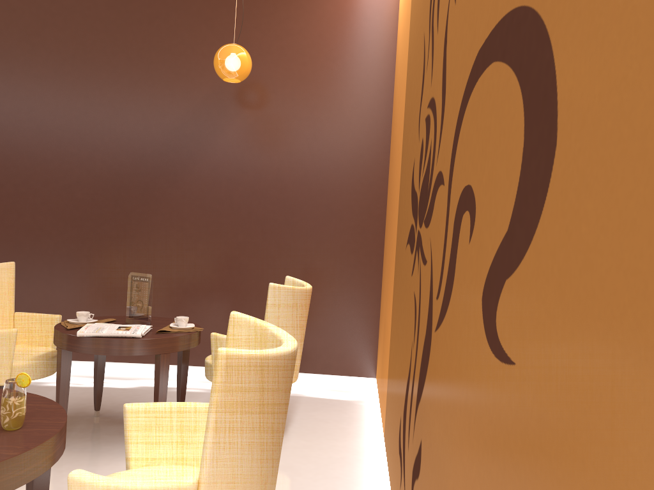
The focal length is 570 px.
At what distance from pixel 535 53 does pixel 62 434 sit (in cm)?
170

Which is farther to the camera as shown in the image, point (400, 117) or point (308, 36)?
point (308, 36)

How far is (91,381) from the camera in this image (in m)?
4.71

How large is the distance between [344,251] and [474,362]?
12.9ft

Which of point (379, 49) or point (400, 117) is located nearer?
point (400, 117)

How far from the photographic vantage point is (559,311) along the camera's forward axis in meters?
0.65

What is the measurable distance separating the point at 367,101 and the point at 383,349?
2.20m

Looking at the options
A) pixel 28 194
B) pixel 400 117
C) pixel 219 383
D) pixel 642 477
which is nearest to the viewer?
pixel 642 477

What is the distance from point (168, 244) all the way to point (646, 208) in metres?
4.84

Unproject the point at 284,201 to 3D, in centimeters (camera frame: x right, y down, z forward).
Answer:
(-38, -38, 501)

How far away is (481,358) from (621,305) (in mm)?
540

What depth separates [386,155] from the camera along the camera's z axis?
196 inches

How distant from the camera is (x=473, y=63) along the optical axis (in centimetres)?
127

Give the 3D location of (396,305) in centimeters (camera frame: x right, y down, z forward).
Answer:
(38, 33, 310)

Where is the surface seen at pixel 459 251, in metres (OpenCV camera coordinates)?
(0.30, 0.02, 1.30)

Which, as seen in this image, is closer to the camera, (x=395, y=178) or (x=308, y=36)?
(x=395, y=178)

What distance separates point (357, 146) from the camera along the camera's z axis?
4980 mm

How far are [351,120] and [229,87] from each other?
3.66 feet

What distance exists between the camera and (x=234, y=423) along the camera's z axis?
1.46 meters

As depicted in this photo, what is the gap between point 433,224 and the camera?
1.79 meters

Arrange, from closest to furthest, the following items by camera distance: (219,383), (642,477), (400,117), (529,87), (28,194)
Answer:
(642,477) → (529,87) → (219,383) → (400,117) → (28,194)

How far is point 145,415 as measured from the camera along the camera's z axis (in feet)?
6.62

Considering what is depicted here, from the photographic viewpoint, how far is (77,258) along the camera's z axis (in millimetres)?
4943
